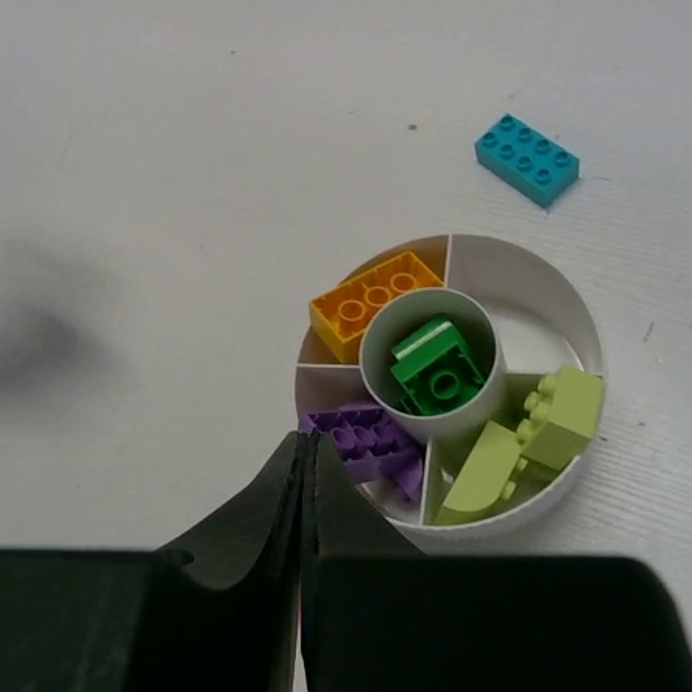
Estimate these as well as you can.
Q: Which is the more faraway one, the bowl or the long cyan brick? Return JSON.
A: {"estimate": "long cyan brick"}
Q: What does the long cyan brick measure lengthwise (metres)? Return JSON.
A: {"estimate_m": 0.067}
